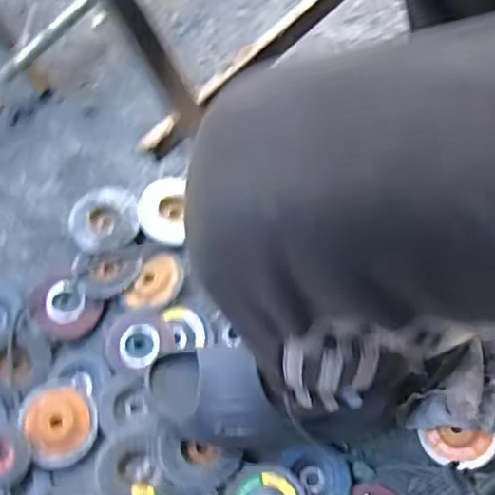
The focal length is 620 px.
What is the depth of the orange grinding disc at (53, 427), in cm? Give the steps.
Edges: (57, 383), (57, 470)
True span ≈ 10.6 cm
Span in the image = 470 - 383 = 87 px
Distance = focal length · true span / span in the image = 620 · 10.6 / 87 = 75.5 cm
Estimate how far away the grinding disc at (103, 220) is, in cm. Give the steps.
Edges: (67, 220), (138, 220)
True span ≈ 9.8 cm
Span in the image = 138 - 67 = 71 px
Distance = focal length · true span / span in the image = 620 · 9.8 / 71 = 85.6 cm
